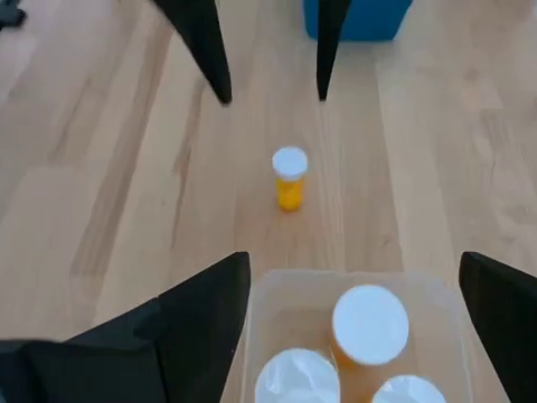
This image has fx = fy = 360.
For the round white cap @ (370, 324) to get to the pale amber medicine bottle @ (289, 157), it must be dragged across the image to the left.
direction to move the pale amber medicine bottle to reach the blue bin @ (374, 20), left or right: right
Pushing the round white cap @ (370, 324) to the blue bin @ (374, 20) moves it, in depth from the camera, farther
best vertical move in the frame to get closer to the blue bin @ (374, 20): up
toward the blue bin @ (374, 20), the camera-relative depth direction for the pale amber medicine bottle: farther
